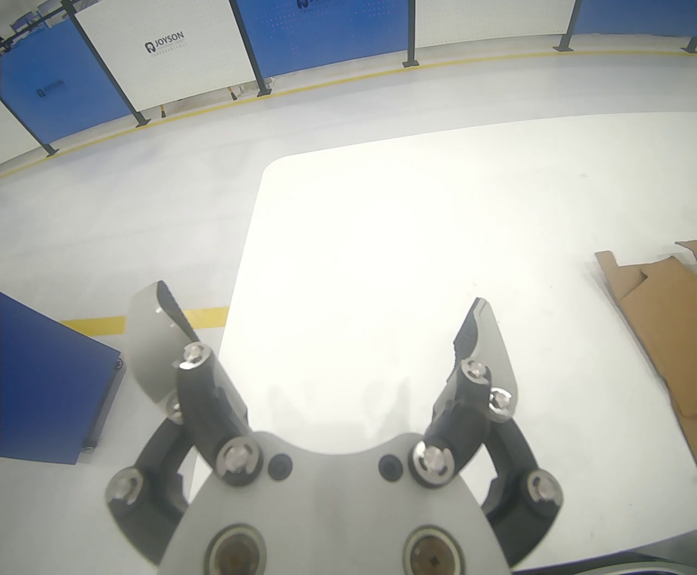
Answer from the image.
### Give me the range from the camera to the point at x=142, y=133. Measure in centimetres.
285.2 cm

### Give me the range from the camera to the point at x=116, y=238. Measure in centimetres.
170.1 cm

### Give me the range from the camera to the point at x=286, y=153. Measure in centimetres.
193.5 cm

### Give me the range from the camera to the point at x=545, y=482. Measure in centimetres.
6.5 cm

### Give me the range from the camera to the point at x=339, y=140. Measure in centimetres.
190.9 cm

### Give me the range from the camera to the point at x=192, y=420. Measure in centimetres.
7.3 cm

